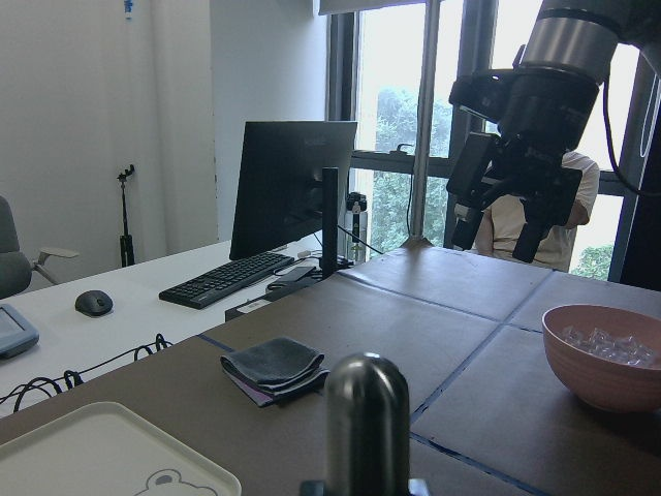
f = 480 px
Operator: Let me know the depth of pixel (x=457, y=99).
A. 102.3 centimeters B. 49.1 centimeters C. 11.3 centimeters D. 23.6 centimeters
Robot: B
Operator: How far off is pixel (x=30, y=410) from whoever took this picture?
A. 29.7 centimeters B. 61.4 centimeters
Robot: B
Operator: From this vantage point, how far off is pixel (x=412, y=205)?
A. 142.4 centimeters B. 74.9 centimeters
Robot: A
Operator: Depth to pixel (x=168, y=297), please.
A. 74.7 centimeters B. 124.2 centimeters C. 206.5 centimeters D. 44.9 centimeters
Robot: B
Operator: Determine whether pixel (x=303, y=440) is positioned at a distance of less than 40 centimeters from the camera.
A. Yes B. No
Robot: B
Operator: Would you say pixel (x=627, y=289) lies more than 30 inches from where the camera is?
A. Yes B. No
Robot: A
